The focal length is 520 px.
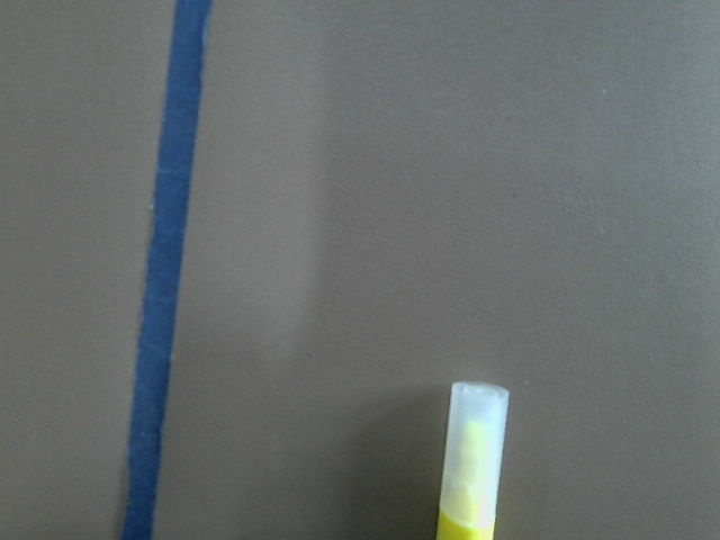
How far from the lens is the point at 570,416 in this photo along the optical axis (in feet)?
0.499

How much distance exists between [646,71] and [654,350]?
79 mm

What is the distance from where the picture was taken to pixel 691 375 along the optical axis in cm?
15.1

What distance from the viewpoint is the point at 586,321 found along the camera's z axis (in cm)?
15.0

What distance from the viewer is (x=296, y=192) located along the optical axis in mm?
148

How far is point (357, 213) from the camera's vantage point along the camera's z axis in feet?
0.486

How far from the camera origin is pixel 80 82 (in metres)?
0.146

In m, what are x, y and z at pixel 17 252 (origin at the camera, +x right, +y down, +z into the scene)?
(-0.099, -0.005, 0.149)

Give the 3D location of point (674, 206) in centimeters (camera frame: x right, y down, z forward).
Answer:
(8.9, -1.8, 14.8)

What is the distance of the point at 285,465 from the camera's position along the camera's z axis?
15.3cm

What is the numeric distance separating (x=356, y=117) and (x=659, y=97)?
8.6cm

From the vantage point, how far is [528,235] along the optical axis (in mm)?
149

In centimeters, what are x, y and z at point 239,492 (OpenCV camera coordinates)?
(-3.6, 6.6, 15.3)

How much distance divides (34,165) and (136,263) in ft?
0.130

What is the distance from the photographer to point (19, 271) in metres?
0.149

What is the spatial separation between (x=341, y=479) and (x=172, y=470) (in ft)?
0.163

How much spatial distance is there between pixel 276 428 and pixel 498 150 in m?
0.103

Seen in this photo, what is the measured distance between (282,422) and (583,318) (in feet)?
0.302
